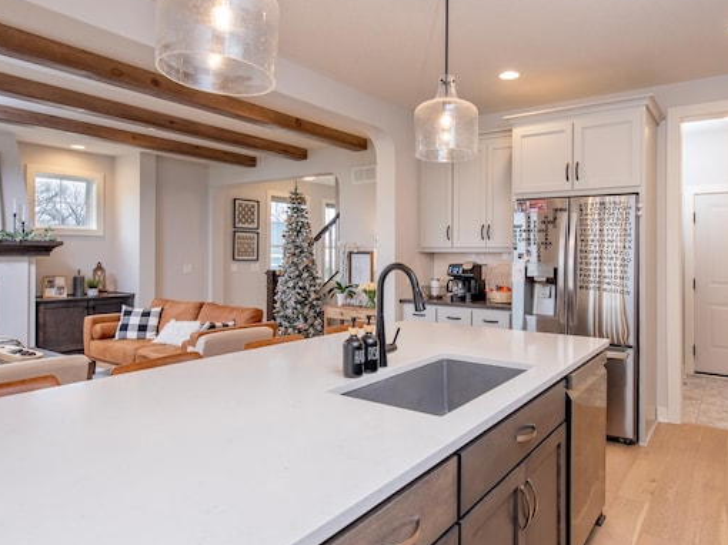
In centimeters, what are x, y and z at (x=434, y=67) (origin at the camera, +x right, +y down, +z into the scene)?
(52, -150, 378)

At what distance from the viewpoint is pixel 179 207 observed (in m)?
7.63

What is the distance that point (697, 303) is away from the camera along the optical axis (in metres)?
5.65

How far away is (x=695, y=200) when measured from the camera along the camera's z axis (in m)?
5.60

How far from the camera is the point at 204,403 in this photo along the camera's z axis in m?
1.43

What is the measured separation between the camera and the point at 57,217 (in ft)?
22.4

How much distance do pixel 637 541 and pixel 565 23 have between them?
2.82 m

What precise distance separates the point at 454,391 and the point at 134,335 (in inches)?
171

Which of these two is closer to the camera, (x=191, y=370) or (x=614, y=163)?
(x=191, y=370)

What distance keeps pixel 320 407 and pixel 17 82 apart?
14.0ft

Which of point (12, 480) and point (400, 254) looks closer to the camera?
point (12, 480)

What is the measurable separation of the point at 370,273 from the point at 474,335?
3642 millimetres

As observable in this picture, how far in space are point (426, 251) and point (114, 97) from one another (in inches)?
126

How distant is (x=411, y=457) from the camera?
103 centimetres

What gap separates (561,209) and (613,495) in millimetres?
2060

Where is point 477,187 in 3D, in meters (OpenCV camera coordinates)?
(1.05, -0.78, 4.70)

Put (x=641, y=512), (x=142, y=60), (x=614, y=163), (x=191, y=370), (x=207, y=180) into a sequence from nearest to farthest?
(x=191, y=370)
(x=641, y=512)
(x=142, y=60)
(x=614, y=163)
(x=207, y=180)

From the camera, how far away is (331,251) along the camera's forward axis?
7599mm

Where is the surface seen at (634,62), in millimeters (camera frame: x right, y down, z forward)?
(1904, -1477, 3566)

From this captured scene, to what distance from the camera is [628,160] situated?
3.65m

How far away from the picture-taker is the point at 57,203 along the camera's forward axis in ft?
22.5

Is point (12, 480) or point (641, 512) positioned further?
point (641, 512)

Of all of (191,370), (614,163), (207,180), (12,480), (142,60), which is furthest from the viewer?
(207,180)
